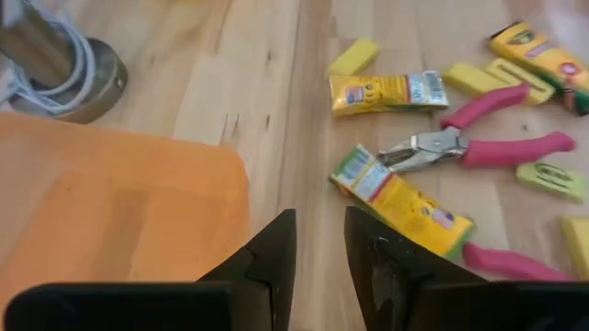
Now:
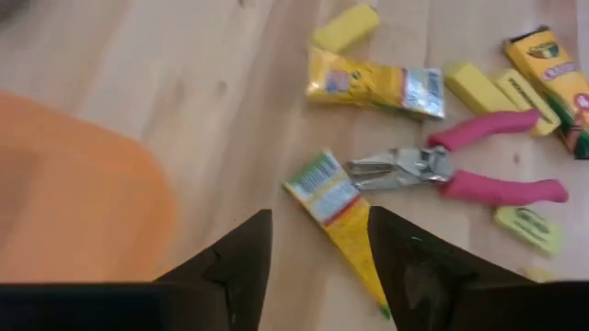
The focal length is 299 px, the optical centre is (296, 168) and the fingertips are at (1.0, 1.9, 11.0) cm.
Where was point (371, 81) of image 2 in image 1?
[381, 89]
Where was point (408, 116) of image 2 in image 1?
[418, 111]
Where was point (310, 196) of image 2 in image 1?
[352, 180]
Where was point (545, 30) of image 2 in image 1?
[518, 23]
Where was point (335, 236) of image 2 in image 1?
[378, 208]
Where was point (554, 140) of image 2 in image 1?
[555, 105]
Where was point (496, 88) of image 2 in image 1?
[488, 75]
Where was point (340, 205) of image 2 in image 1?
[378, 183]
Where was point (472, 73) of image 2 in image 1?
[464, 67]
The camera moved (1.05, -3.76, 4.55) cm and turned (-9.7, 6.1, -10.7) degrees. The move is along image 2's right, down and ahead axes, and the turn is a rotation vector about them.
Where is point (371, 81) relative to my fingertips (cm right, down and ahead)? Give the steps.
Match in image 1: (381, 89)
Lens distortion: small
Without the rotation = (381, 89) rotated by (9.7, -6.1, 10.7) degrees = (370, 50)
Shift in y = 50 - 81 = -31 px
Pixels from centre = 50 - 168 = -118 px
Depth = (focal length · move down - pixels from centre · move ahead) / shift = (299 · (-3.76) - (-118) · 4.55) / (-31) = (-1124.24 - (-536.9)) / (-31) = -587.34 / (-31) = 18.9 cm
Right of the camera = (x - centre x) · depth / focal length = (371 - 296) · 18.9 / 299 = 4.7 cm
Down from the camera = (y - centre y) · depth / focal length = (81 - 168) · 18.9 / 299 = -5.5 cm
From the fingertips = (right, down, depth) - fingertips = (4.7, -5.5, 18.9) - (1.0, 1.9, 11.0) = (3.7, -7.4, 7.9) cm
Between the fingers? no
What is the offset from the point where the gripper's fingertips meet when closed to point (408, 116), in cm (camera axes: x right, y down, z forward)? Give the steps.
Match in image 1: (418, 111)
Lens distortion: small
Without the rotation = (418, 111) rotated by (9.7, -6.1, 10.7) degrees = (400, 81)
Shift in y = 81 - 116 = -35 px
Pixels from centre = 81 - 168 = -87 px
Depth = (focal length · move down - pixels from centre · move ahead) / shift = (299 · (-3.76) - (-87) · 4.55) / (-35) = (-1124.24 - (-395.85)) / (-35) = -728.39 / (-35) = 20.8 cm
Right of the camera = (x - centre x) · depth / focal length = (408 - 296) · 20.8 / 299 = 7.8 cm
Down from the camera = (y - centre y) · depth / focal length = (116 - 168) · 20.8 / 299 = -3.6 cm
From the fingertips = (right, down, depth) - fingertips = (7.8, -3.6, 20.8) - (1.0, 1.9, 11.0) = (6.8, -5.5, 9.8) cm
Between the fingers? no
